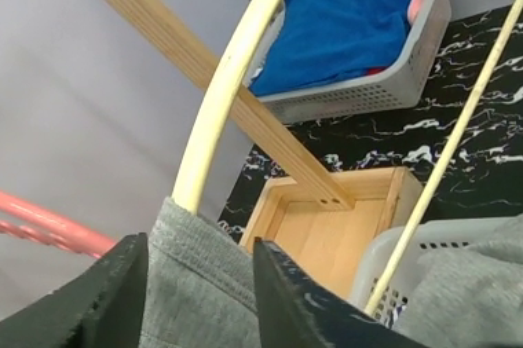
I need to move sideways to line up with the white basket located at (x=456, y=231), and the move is 228 mm to the right.
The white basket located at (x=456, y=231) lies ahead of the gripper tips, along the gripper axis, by 199 mm.
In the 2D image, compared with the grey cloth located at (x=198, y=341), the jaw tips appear higher.
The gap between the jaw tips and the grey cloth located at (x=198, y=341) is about 32 mm.
